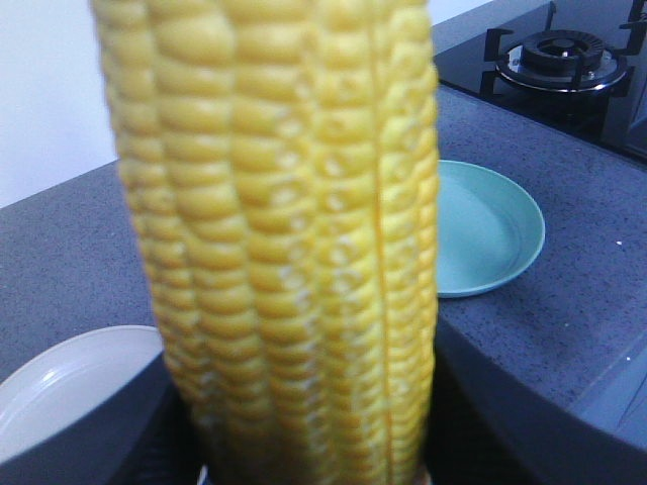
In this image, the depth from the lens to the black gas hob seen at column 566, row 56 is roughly 28.1 inches.
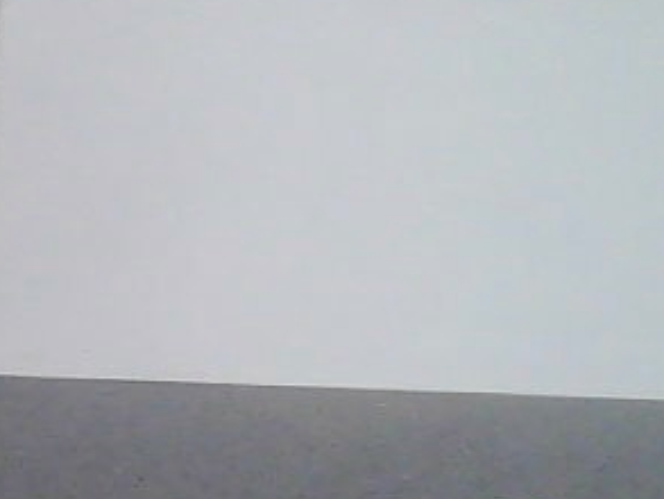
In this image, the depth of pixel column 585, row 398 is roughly 27.5 inches.
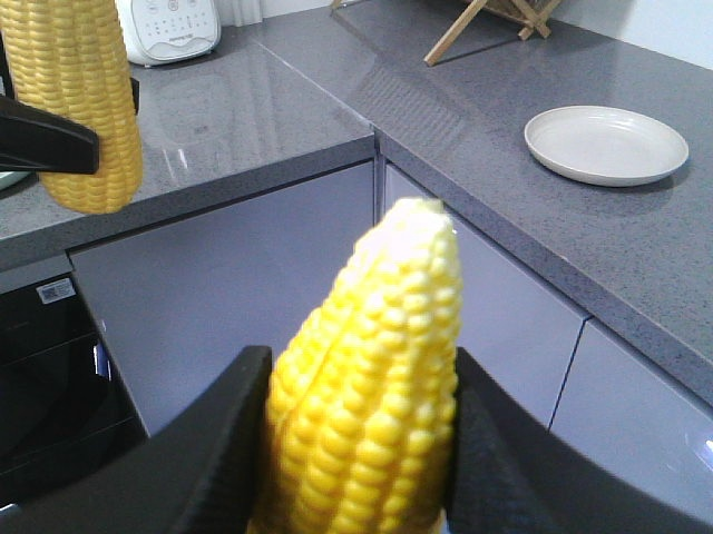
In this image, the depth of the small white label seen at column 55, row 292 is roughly 28.9 inches.
